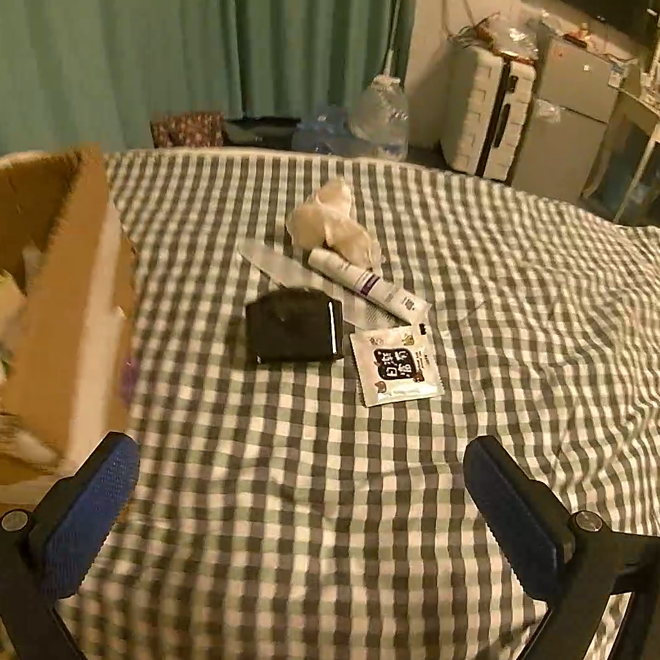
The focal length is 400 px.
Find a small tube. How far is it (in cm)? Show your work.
Position in the image: (406, 306)
Opposite edges: (310, 252), (425, 316)
Apparent size = sqrt((425 - 310)**2 + (316 - 252)**2) = 132 px
Real size ~ 11.6 cm
Distance from the camera = focal length * real size / apparent size = 400 * 11.6 / 132 = 35.2 cm
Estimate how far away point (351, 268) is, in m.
0.340
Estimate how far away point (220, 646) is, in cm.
16.8
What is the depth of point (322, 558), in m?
0.210
